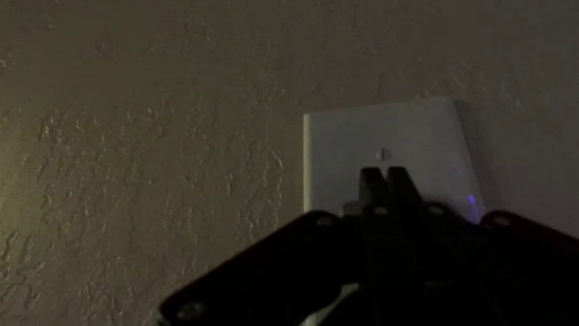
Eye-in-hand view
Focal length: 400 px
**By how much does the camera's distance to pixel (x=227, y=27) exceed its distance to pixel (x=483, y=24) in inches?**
2.1 inches

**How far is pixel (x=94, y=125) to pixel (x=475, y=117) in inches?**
9.0 inches

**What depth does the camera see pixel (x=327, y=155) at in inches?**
8.1 inches

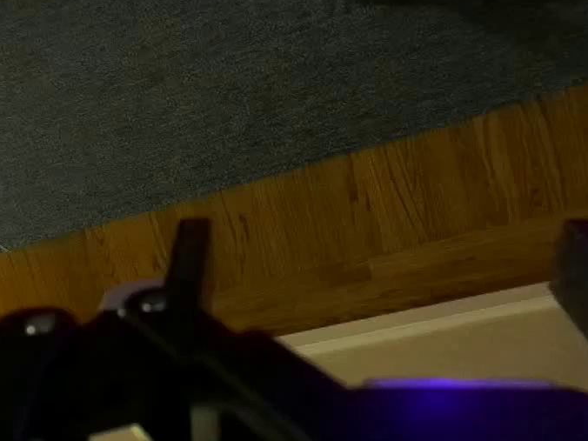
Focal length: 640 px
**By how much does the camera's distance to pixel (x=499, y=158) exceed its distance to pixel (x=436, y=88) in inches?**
7.2 inches

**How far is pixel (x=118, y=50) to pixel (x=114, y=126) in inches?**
6.0 inches

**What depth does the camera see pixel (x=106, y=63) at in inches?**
48.4 inches

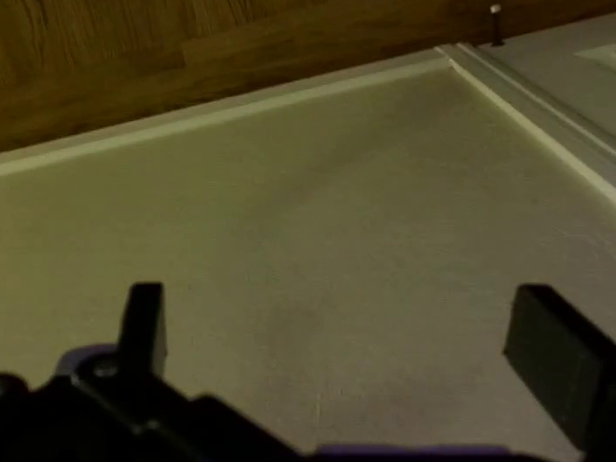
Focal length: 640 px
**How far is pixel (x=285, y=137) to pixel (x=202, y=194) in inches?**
8.7 inches

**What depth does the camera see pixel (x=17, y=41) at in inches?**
49.9 inches

